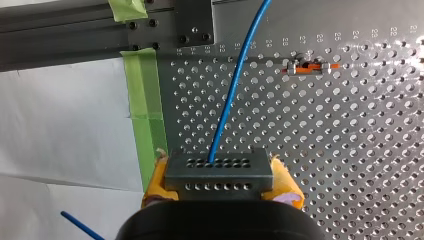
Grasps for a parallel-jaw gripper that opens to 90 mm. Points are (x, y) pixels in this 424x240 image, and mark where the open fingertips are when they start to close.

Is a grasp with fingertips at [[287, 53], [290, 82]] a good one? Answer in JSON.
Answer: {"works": true}

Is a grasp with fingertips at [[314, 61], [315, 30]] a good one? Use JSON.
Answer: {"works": false, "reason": "finger_hits_object"}

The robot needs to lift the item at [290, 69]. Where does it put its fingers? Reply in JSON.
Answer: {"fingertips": [[306, 47], [307, 85]]}

